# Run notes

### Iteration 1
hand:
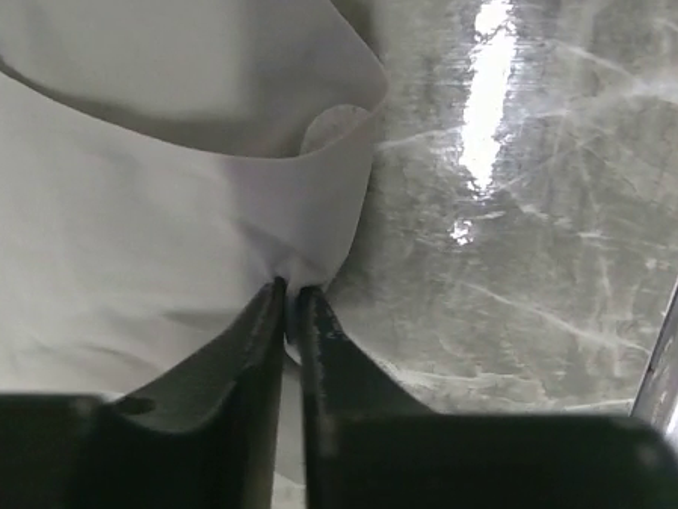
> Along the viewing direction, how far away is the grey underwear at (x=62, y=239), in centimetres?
14.3
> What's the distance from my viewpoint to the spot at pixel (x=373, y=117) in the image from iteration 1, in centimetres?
12.5

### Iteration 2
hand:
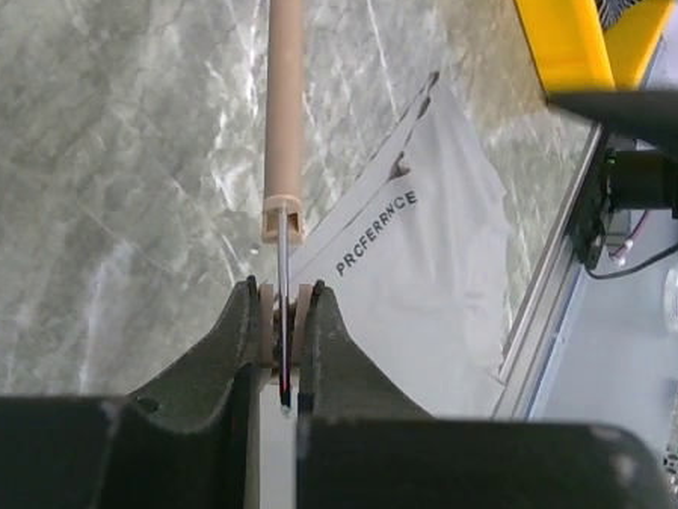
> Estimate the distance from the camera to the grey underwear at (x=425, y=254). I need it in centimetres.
39.9

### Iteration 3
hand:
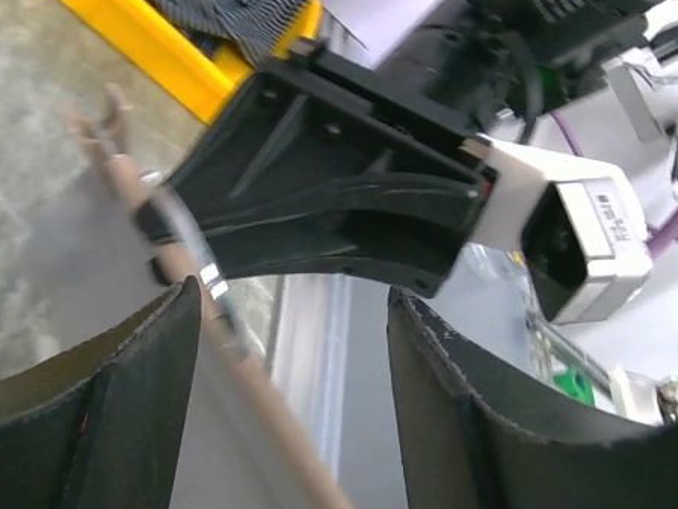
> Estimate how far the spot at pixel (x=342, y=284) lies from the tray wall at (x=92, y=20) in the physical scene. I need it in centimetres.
34.3
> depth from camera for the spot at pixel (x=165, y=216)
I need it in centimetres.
20.3
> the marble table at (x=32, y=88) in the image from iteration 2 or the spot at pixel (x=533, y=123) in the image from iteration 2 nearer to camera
marble table at (x=32, y=88) in the image from iteration 2

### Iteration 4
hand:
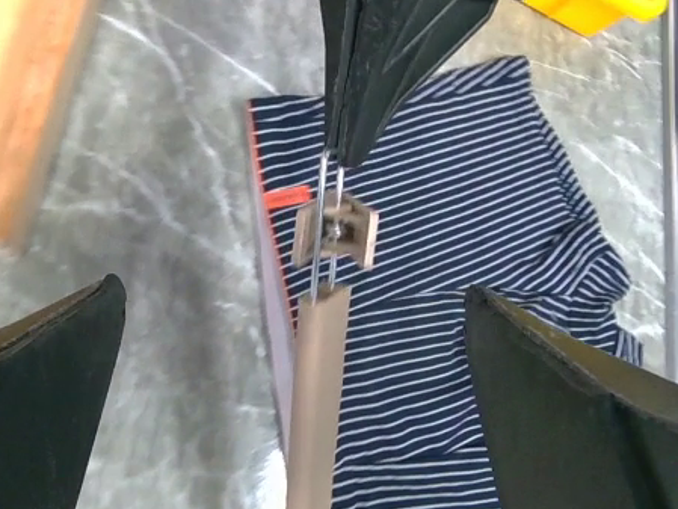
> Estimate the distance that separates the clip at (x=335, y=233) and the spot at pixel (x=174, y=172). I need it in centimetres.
15.9
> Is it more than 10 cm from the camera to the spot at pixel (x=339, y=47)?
yep
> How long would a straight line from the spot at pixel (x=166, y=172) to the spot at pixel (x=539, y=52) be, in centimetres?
30.7
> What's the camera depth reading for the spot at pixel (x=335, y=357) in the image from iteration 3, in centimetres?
58.1
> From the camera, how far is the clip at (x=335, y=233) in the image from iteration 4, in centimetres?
21.1
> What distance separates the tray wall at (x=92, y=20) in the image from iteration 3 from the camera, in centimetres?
47.8
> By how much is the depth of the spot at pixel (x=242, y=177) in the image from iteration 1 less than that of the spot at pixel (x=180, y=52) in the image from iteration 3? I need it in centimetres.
34.4
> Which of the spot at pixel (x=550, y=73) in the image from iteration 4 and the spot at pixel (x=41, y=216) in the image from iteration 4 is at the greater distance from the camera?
spot at pixel (x=550, y=73) in the image from iteration 4
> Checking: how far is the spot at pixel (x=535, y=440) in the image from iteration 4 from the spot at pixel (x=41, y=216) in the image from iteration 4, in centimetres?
28.0
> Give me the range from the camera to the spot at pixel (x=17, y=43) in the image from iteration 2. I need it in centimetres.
20.8
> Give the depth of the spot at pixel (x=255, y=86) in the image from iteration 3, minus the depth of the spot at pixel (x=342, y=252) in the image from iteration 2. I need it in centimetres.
-11.5
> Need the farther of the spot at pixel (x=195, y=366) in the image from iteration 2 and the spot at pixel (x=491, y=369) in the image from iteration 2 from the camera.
spot at pixel (x=491, y=369) in the image from iteration 2
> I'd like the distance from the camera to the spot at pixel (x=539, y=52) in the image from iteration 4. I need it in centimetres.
46.0
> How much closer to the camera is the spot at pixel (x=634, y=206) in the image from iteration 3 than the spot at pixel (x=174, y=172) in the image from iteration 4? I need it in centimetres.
12.2
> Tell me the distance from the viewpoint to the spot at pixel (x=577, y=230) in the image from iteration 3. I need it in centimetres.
20.4
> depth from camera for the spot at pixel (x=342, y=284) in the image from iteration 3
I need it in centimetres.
62.7
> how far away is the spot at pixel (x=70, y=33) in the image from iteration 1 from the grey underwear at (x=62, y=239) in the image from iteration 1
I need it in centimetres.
5.1
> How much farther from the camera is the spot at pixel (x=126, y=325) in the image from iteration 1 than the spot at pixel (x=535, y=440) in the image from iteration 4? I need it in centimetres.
5.4
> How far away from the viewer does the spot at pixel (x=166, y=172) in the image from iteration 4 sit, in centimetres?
33.2
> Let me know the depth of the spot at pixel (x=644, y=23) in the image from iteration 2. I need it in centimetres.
58.2
